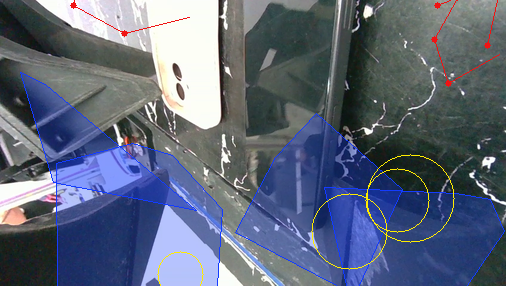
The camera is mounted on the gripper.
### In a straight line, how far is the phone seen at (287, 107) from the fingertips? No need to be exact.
I'd put it at 0.05 meters.

